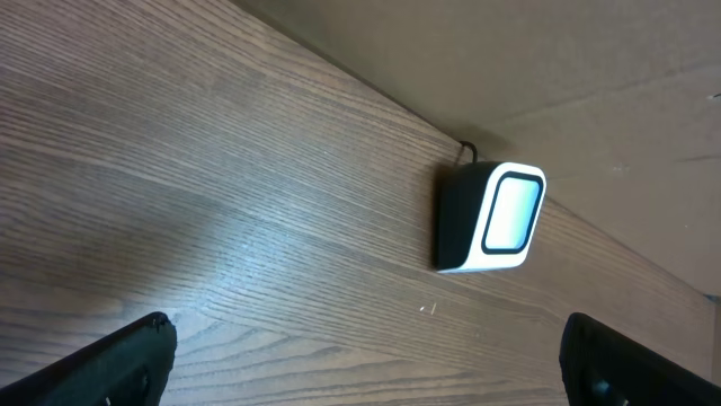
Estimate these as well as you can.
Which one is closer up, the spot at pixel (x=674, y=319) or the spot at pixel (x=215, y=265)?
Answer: The spot at pixel (x=215, y=265).
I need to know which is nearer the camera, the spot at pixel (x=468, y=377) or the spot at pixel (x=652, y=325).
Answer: The spot at pixel (x=468, y=377).
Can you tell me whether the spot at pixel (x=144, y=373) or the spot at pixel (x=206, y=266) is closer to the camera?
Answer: The spot at pixel (x=144, y=373).
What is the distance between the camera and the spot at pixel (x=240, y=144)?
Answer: Approx. 31.5 cm.
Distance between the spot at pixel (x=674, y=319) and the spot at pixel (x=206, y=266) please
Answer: Approx. 89.3 cm.
